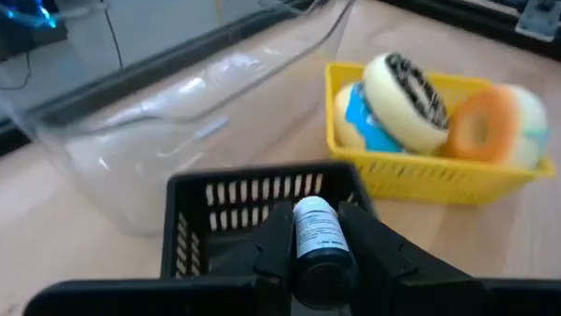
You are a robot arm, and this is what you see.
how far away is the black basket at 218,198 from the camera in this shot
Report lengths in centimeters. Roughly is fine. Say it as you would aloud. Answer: Nineteen centimetres
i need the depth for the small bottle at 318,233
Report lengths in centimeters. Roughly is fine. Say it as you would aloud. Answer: Eight centimetres
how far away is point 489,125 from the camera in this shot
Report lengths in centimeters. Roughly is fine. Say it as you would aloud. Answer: Twenty-one centimetres
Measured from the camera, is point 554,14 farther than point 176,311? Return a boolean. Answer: True
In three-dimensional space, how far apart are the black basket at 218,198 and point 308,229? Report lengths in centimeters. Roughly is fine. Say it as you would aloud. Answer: Eleven centimetres
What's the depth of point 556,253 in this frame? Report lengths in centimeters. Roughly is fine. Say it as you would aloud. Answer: Twenty-two centimetres
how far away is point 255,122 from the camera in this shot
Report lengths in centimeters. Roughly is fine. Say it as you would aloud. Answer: Twenty-nine centimetres
